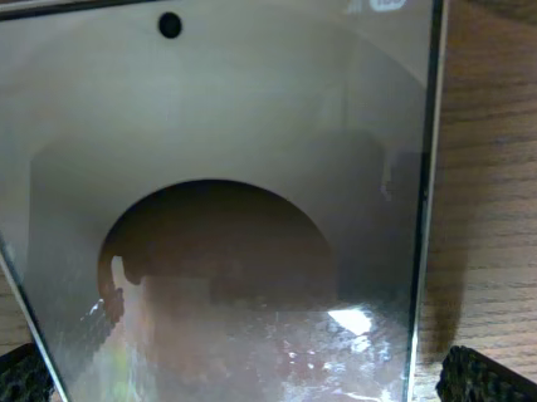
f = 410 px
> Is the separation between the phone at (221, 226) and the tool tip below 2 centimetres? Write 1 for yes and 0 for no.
0
